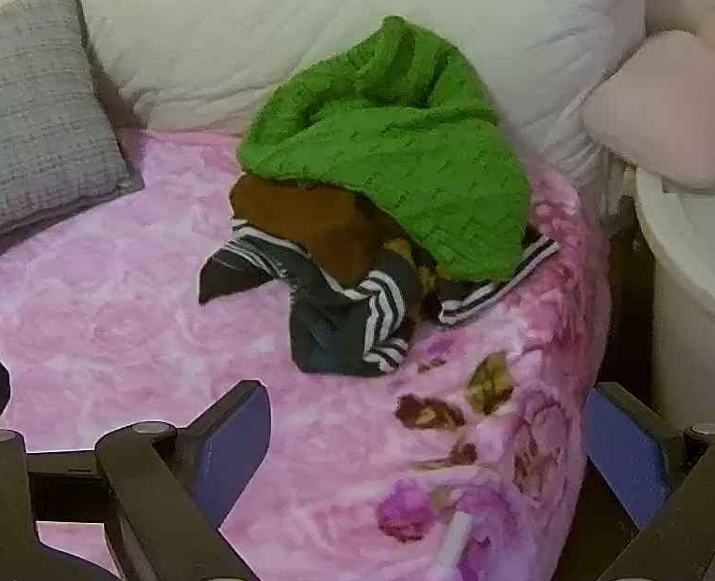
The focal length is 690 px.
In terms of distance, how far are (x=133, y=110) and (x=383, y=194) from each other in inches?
22.37

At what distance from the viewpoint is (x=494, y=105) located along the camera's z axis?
0.797m

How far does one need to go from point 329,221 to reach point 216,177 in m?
0.318

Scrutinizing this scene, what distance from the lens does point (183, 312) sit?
76.2 cm

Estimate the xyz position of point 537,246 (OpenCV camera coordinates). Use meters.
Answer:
(0.185, -0.044, 0.685)

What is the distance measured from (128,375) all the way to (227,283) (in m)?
0.152

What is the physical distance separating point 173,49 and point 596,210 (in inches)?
25.55

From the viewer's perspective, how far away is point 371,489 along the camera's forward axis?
0.566 meters

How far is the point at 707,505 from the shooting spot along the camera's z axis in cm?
6.9

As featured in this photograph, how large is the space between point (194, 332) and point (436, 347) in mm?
271

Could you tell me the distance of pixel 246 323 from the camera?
2.395 feet

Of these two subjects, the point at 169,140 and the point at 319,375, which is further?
the point at 169,140

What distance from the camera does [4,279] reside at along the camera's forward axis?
85.2 centimetres

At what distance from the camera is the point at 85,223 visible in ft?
2.945

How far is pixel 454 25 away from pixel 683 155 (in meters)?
0.314

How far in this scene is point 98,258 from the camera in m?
0.849

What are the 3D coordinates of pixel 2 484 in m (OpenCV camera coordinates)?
(-0.043, 0.025, 0.073)

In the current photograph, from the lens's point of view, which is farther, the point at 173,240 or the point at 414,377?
the point at 173,240

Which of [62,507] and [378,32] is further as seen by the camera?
[378,32]

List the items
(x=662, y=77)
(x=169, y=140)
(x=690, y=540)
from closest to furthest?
(x=690, y=540), (x=662, y=77), (x=169, y=140)

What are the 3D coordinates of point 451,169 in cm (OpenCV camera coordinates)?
(9.3, -11.9, 66.3)

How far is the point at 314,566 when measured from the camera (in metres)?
0.536

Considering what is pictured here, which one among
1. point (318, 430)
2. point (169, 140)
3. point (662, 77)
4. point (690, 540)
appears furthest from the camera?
point (169, 140)
